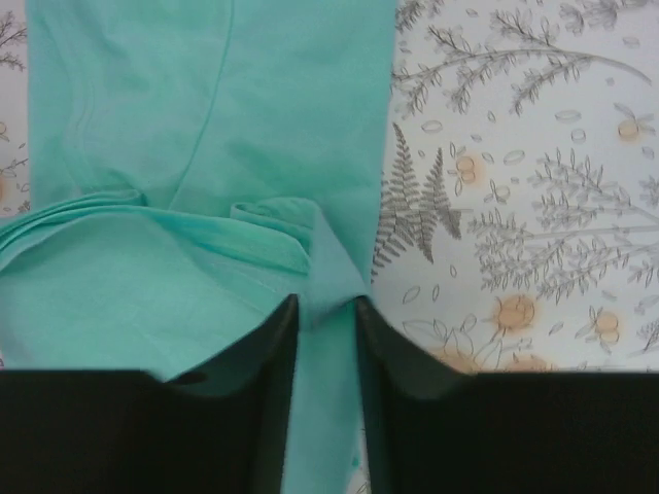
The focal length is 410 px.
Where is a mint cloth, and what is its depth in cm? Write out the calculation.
Pixel: (207, 134)
Edge pixels: (17, 217), (371, 249)
Size in pixels = √((371 - 17)² + (249 - 217)²) = 355 px
Physical size ≈ 20.8 cm
Distance from the camera = focal length · physical size / size in pixels = 410 · 20.8 / 355 = 24.0 cm
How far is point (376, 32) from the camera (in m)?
0.22
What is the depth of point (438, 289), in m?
0.22
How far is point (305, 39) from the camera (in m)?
0.22
